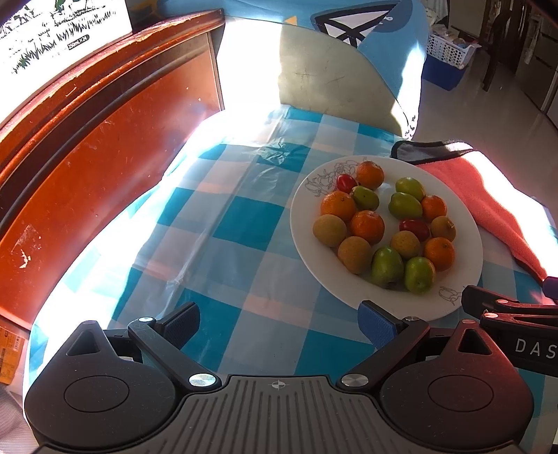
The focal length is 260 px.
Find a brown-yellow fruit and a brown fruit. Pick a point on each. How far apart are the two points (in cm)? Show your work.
Brown-yellow fruit: at (355, 251), depth ≈ 20.2 cm
Brown fruit: at (330, 229), depth ≈ 21.5 cm
Gap in the image plane ≈ 2.6 cm
Depth gap = 21.5 - 20.2 = 1.3 cm
Straight-line distance = sqrt(gap in the image plane^2 + depth gap^2) = sqrt(2.6^2 + 1.3^2) = 2.9 cm
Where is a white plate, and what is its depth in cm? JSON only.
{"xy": [351, 289], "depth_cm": 19.8}
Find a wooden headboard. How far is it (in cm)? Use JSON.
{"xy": [99, 136], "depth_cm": 20.1}
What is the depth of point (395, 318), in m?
0.103
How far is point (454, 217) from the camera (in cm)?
23.8
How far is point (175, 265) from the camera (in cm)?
23.1
